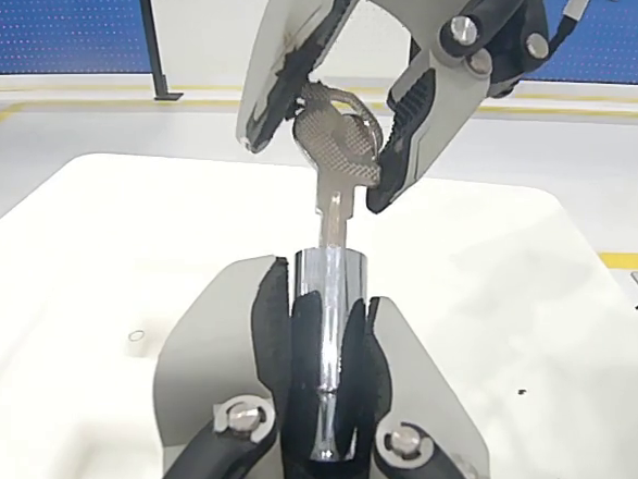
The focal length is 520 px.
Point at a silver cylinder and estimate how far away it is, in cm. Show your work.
Position in the image: (327, 270)
Opposite edges: (330, 246), (330, 461)
Apparent size = 461 - 246 = 215 px
Real size ~ 5.0 cm
Depth = focal length * real size / apparent size = 520 * 5.0 / 215 = 12.1 cm
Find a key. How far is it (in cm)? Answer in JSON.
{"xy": [337, 131], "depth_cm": 13.7}
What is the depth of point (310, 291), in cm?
12.2
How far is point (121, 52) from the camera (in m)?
2.852
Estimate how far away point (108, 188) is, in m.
0.577
